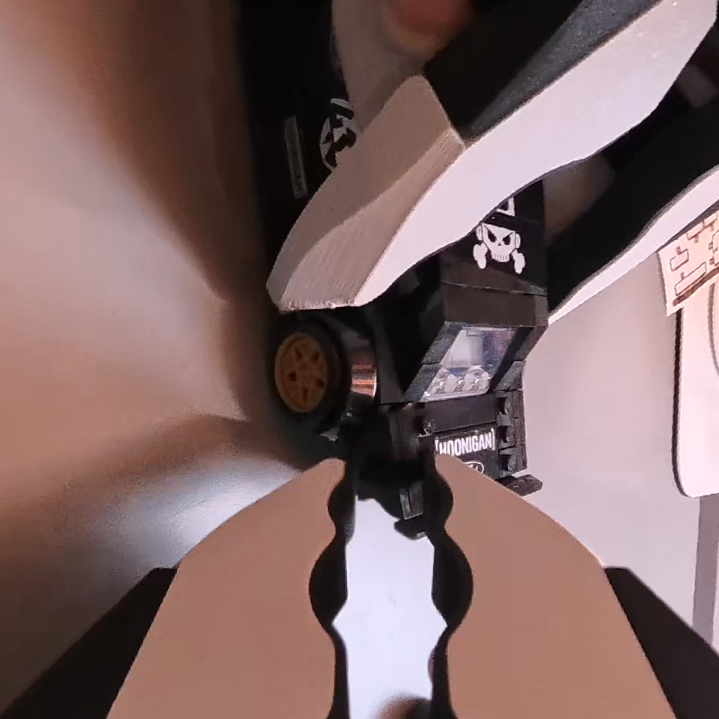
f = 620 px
Between the spot at <269, 80> and the spot at <617, 364>, the object deeper in the scene is the spot at <617, 364>.
Measured point to point, the spot at <269, 80> and the spot at <262, 96> are 0.3 centimeters apart.
Of the pair the spot at <262, 96> and the spot at <145, 450>, the one farther out is the spot at <262, 96>.
